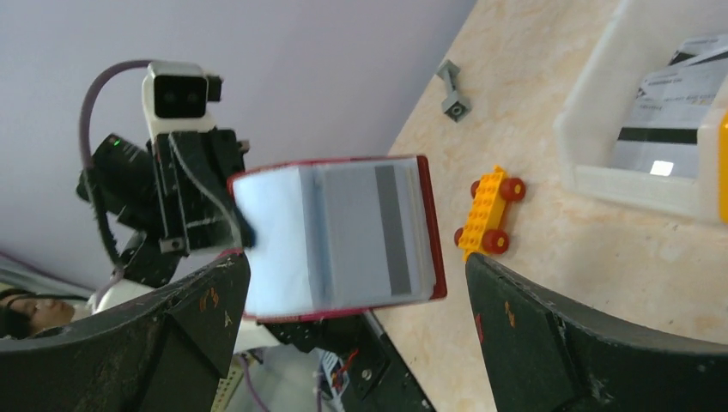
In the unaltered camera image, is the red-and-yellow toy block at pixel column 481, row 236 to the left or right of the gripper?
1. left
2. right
2
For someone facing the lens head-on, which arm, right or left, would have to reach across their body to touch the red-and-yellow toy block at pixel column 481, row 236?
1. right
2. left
1
